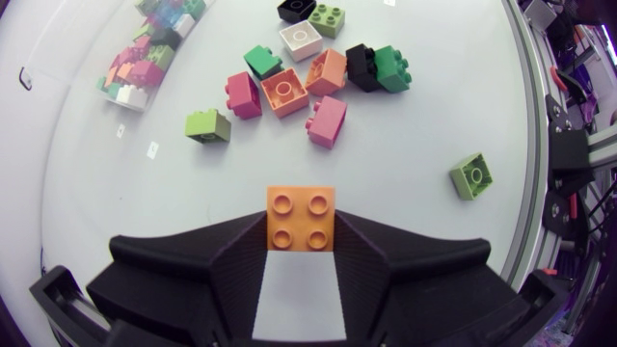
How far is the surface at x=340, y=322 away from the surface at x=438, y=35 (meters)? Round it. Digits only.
0.33
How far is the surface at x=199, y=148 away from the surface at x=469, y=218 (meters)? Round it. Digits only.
0.27
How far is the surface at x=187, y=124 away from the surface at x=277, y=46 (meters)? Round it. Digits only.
0.12
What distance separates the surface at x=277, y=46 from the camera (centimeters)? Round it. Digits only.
21
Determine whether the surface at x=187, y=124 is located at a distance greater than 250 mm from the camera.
No
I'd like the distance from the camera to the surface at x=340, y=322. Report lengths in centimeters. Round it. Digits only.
15
